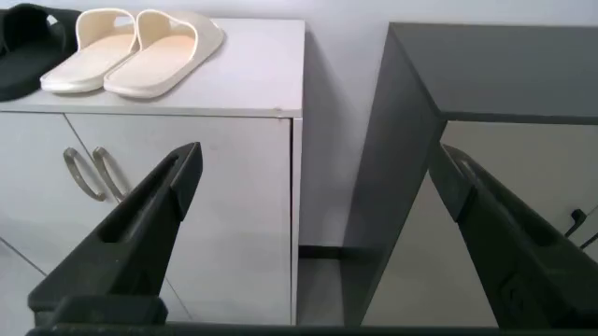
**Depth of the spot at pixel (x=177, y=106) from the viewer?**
0.390 m

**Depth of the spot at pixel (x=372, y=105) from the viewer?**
0.755 m

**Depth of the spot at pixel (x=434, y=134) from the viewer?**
0.416 m

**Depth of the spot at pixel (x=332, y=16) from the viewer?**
0.605 m

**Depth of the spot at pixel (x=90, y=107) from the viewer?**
0.393 m

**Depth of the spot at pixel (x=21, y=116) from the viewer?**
0.409 m

